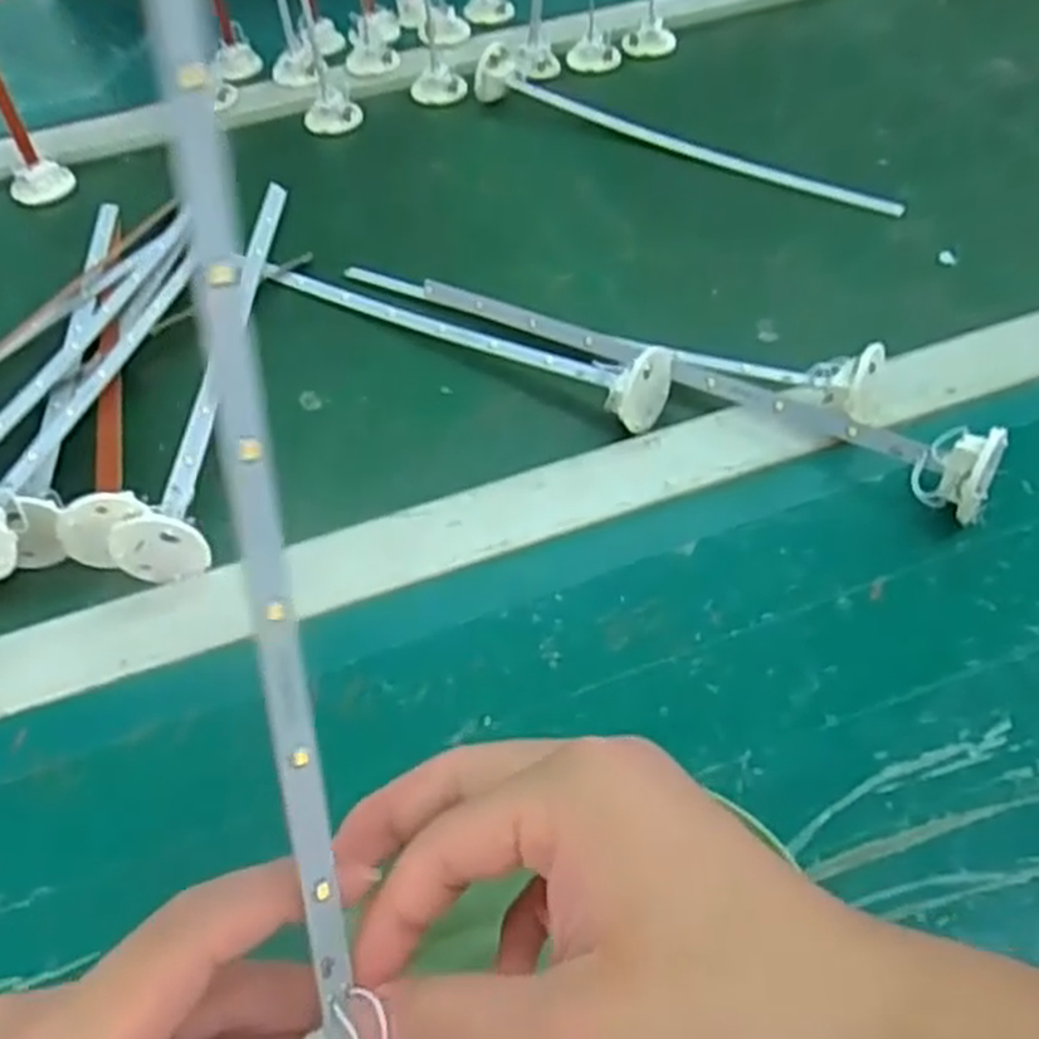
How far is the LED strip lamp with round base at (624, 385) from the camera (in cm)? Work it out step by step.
Opposite edges: (268, 275), (671, 362)
True span ~ 20.9 cm
Span in pixels = sqrt((671 - 268)**2 + (362 - 275)**2) = 412 px
Focal length ~ 950 px
Depth = focal length * true span / span in pixels = 950 * 20.9 / 412 = 48.2 cm
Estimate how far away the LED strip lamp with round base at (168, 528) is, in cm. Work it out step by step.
Opposite edges: (287, 192), (117, 568)
True span ~ 20.8 cm
Span in pixels = sqrt((287 - 117)**2 + (568 - 192)**2) = 413 px
Depth = focal length * true span / span in pixels = 950 * 20.8 / 413 = 47.8 cm
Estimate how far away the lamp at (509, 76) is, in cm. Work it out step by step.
Opposite edges: (484, 49), (903, 216)
True span ~ 28.2 cm
Span in pixels = sqrt((903 - 484)**2 + (216 - 49)**2) = 451 px
Depth = focal length * true span / span in pixels = 950 * 28.2 / 451 = 59.4 cm
